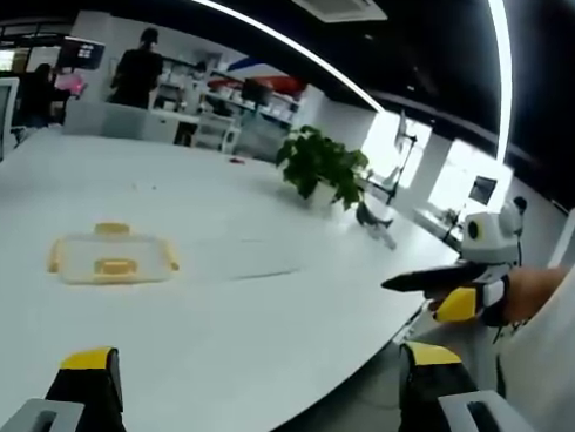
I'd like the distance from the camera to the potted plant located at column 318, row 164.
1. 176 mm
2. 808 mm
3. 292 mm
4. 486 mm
2.

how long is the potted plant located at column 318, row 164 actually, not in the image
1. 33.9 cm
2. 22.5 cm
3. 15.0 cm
1.

